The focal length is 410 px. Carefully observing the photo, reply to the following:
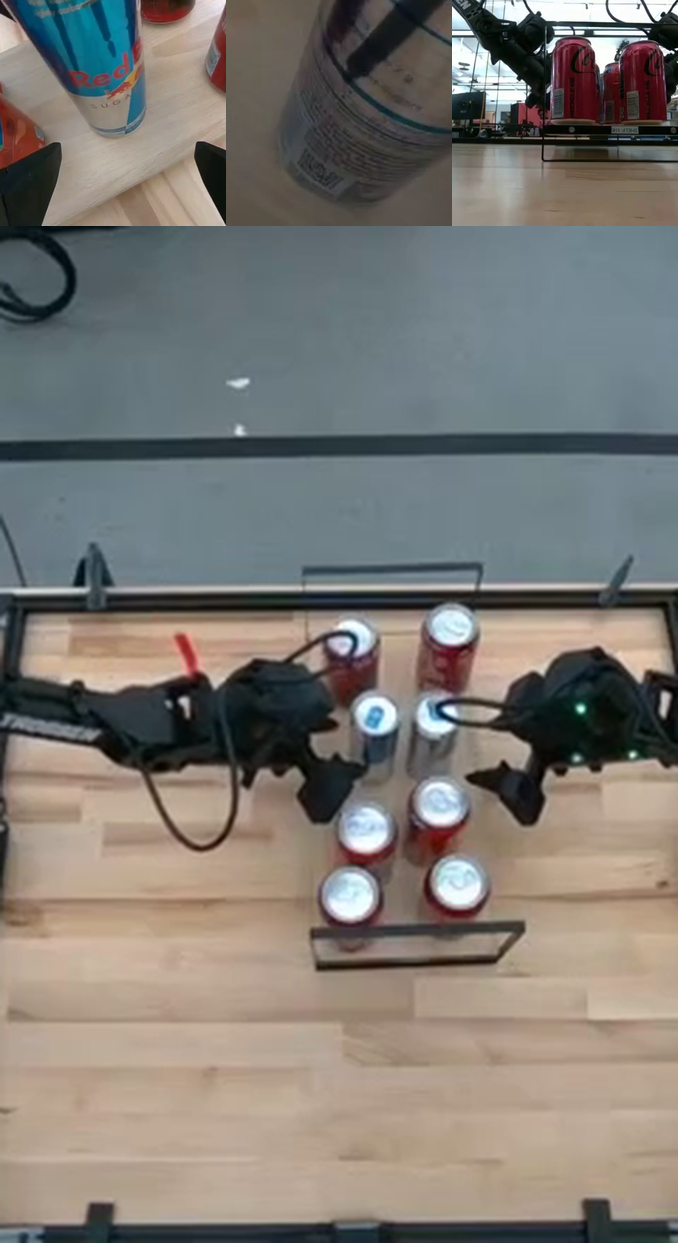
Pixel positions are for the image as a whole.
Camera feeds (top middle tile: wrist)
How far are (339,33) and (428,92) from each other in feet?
0.075

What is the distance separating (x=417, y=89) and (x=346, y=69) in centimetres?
1.7

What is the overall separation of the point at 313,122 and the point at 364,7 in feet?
0.157

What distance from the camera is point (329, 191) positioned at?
147 millimetres

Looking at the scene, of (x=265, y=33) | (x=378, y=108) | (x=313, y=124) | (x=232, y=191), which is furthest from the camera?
(x=265, y=33)

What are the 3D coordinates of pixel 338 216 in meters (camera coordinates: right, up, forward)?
(-0.001, -0.039, 0.159)

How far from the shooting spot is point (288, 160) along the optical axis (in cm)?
15.1

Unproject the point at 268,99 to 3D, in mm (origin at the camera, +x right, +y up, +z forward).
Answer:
(-30, 6, 171)

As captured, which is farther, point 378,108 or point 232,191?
point 232,191

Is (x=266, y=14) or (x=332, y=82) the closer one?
(x=332, y=82)

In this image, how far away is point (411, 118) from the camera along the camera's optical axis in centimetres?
9.3

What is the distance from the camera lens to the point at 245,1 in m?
0.187

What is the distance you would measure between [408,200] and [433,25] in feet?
0.370

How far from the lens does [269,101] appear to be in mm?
171

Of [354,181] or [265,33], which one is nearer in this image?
[354,181]

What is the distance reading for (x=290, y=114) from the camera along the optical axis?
0.137 metres

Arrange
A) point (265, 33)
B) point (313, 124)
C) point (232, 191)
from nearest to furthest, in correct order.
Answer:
point (313, 124), point (232, 191), point (265, 33)

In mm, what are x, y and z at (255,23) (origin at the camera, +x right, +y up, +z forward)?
(-39, 42, 184)

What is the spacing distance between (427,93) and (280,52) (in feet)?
0.361

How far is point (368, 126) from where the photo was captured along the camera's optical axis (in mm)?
101

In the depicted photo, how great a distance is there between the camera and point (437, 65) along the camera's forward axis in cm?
7.7

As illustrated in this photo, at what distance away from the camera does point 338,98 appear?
0.101 m

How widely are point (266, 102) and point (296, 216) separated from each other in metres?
0.048
